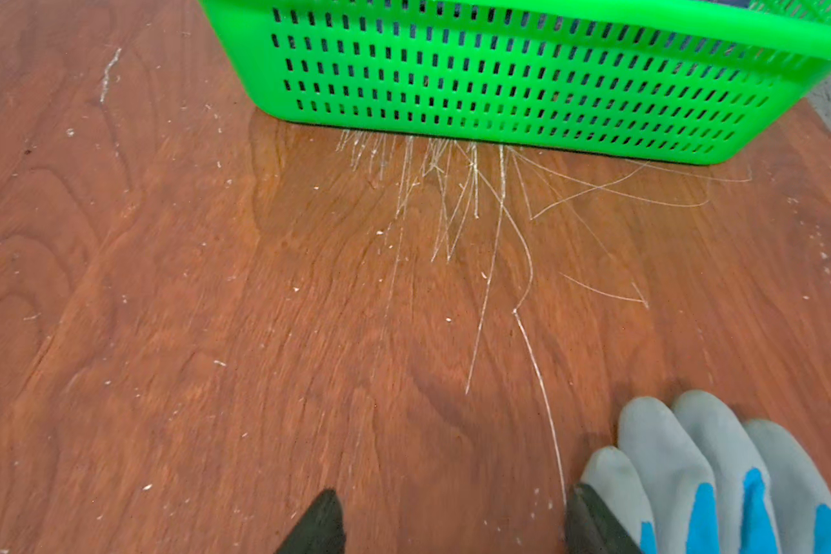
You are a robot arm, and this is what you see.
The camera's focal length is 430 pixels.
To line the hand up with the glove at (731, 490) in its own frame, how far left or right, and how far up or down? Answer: Move the gripper 8.7 cm to the right and 3.6 cm down.
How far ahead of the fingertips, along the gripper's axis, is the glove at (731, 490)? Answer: Close to 3.5 cm.
